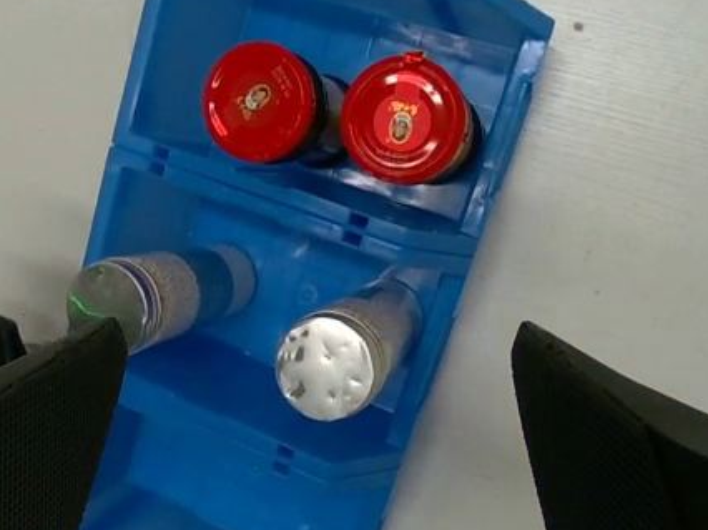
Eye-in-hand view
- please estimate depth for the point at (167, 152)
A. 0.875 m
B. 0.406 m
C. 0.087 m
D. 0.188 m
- B. 0.406 m
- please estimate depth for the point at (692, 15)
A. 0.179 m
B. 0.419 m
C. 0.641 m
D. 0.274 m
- B. 0.419 m
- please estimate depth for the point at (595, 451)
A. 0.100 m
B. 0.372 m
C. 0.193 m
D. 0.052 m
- A. 0.100 m
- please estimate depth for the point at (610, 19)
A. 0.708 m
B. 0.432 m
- B. 0.432 m
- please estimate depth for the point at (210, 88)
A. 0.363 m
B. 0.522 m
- A. 0.363 m
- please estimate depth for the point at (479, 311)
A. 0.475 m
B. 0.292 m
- A. 0.475 m
